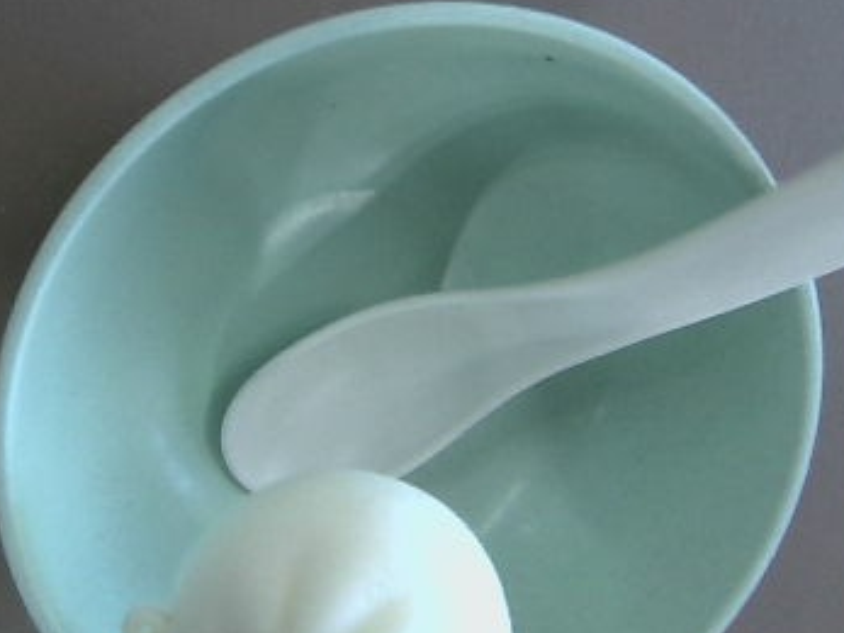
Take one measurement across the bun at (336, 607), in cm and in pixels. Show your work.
Physical size ≈ 4.0 cm
Endpoints: (176, 607), (507, 607)
Size in pixels = 507 - 176 = 331 px
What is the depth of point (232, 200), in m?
0.199
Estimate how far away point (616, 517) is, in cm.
21.1
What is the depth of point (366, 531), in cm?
13.1
